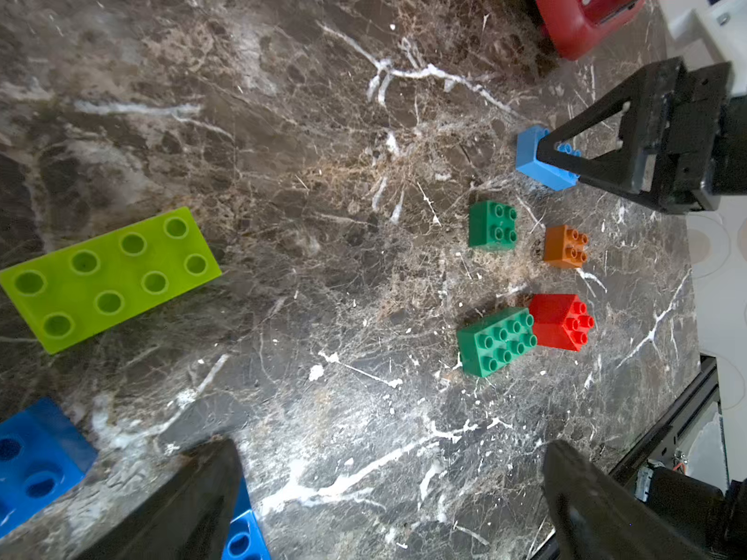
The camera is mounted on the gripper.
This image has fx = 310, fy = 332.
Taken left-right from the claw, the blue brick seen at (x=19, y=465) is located 0.127 metres left.
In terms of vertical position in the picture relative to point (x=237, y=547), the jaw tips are further up.
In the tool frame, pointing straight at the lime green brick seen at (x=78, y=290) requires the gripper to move up.
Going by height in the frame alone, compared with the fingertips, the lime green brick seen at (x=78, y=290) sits higher.
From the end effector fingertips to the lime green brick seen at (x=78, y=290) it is 0.127 metres.
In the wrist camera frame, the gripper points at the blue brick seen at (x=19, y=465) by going down.
